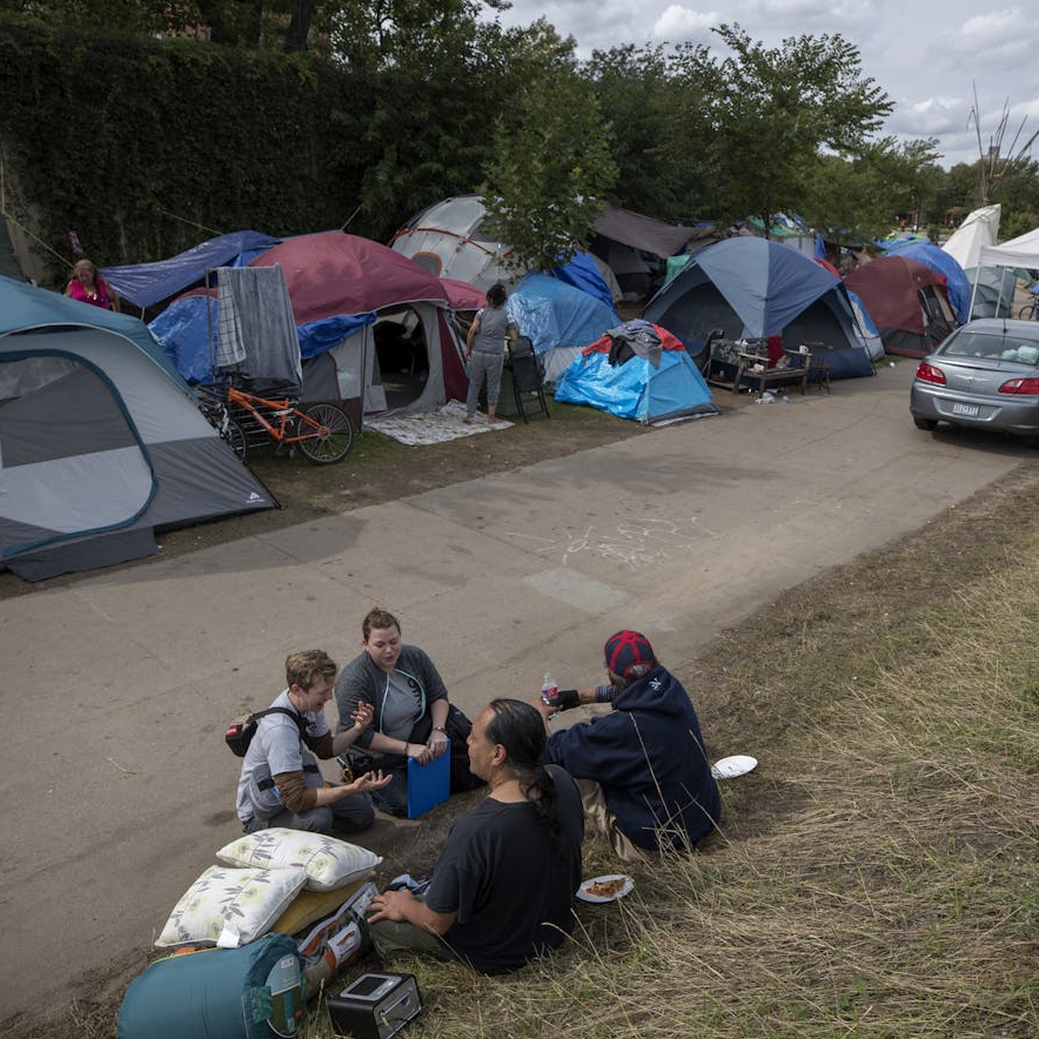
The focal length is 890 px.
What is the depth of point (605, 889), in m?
3.564
